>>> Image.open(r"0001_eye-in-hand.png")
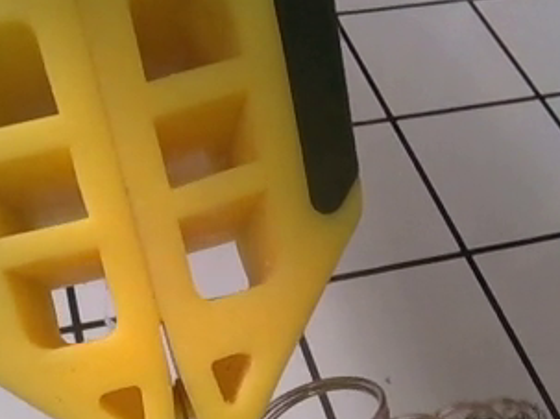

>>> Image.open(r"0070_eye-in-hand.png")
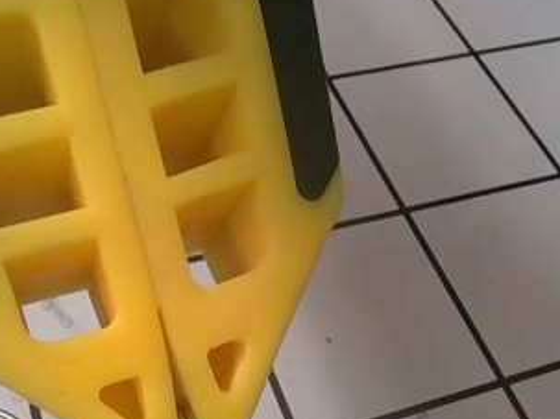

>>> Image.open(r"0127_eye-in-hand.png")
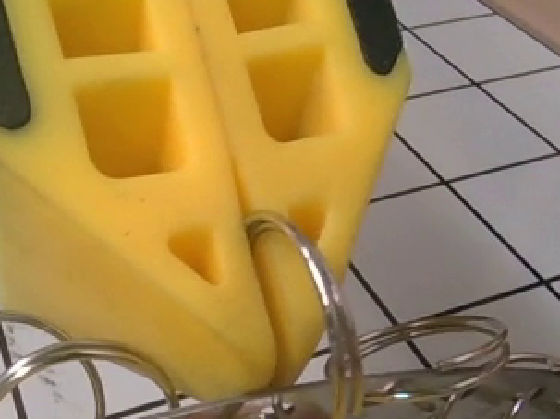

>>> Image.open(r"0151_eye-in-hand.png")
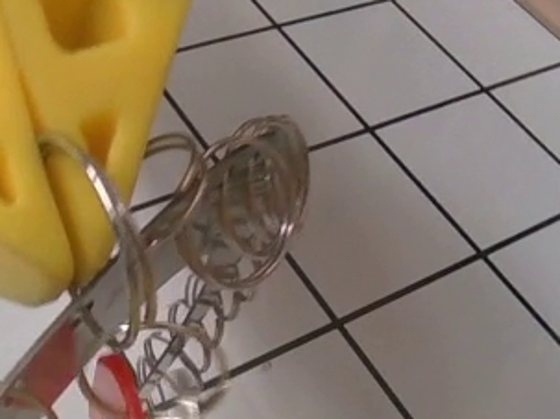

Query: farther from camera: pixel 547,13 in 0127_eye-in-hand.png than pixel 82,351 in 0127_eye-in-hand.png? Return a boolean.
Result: True
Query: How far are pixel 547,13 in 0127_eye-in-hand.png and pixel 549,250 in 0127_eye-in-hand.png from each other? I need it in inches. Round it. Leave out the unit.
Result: 13
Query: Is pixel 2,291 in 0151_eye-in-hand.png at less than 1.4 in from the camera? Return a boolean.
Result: False
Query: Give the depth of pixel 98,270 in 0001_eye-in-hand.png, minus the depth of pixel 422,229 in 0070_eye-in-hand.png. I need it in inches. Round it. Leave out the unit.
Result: -12
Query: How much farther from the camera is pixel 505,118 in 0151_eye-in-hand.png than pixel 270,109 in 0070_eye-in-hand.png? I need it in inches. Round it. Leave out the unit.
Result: 16
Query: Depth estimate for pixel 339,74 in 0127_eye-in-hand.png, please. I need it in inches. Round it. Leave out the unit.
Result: 3
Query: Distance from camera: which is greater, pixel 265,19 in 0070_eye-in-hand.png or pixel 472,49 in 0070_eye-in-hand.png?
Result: pixel 472,49 in 0070_eye-in-hand.png
